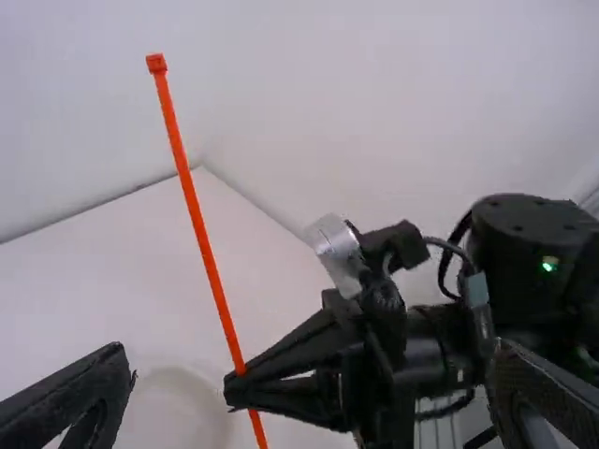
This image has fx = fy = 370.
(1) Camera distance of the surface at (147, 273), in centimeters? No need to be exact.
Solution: 60 centimeters
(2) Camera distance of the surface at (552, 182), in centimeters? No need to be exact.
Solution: 80 centimeters
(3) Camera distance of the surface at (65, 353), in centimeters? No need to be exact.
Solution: 44 centimeters
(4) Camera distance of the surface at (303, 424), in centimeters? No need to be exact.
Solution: 55 centimeters
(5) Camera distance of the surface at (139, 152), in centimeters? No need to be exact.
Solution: 69 centimeters
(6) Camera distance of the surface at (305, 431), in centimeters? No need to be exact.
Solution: 54 centimeters
